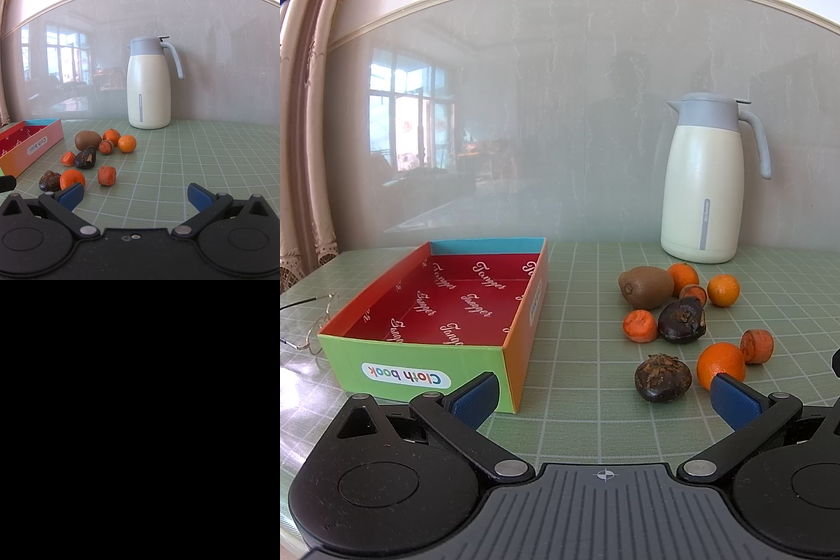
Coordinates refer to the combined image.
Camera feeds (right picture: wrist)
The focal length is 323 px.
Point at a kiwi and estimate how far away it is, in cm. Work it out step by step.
Pixel: (645, 286)
Endpoints: (622, 296), (672, 279)
Size in the image = √((672 - 622)² + (296 - 279)²) = 53 px
Physical size ≈ 5.9 cm
Distance from the camera = focal length × physical size / size in the image = 323 × 5.9 / 53 = 36.0 cm
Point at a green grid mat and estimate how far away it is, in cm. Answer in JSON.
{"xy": [589, 336], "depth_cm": 30.7}
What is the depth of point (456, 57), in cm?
44.7
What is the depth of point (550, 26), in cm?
43.0
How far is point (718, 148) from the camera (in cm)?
41.7
